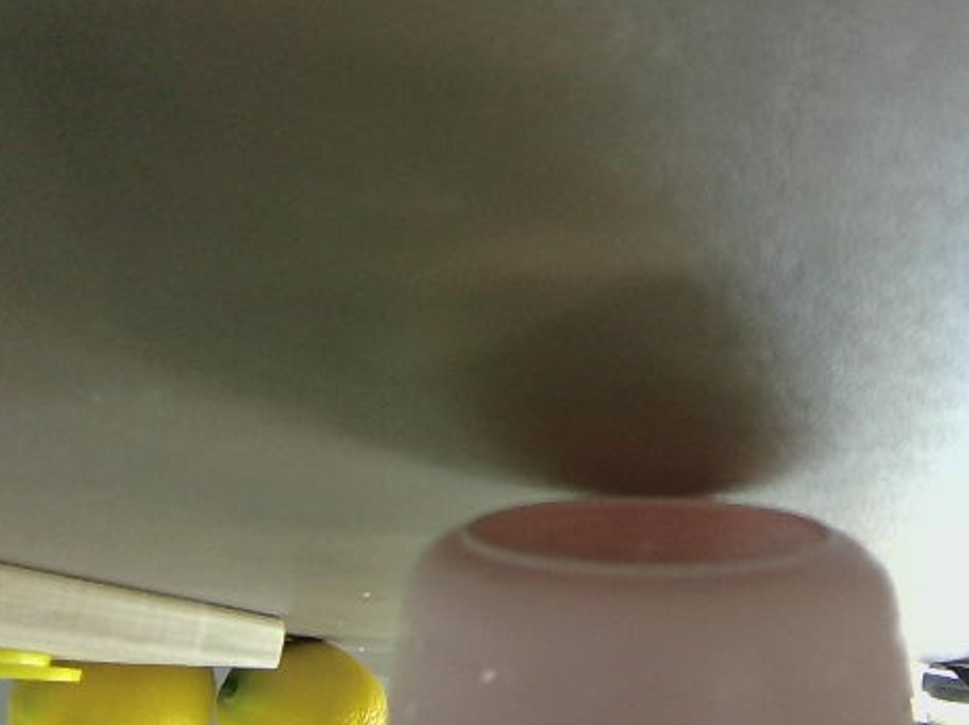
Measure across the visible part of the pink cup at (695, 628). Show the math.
Physical span ≈ 5.4 cm
Edge pixels: (406, 628), (896, 628)
Apparent span = 896 − 406 = 490 px
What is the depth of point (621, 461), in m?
0.12
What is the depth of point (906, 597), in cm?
23.3
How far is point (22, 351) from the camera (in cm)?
9.5
